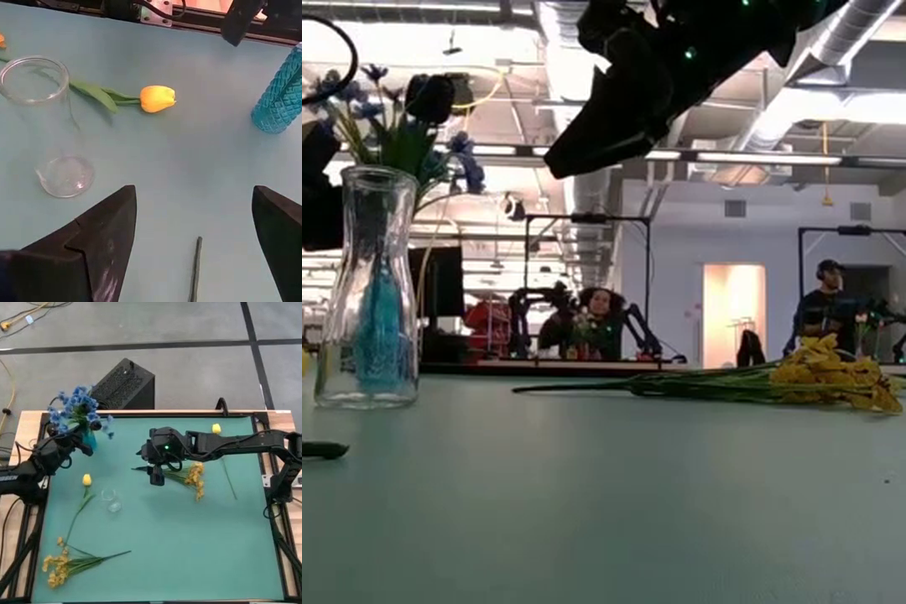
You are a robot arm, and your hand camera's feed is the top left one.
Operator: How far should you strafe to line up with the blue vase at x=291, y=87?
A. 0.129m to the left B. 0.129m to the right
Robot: B.
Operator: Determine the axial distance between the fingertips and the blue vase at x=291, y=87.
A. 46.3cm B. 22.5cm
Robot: B.
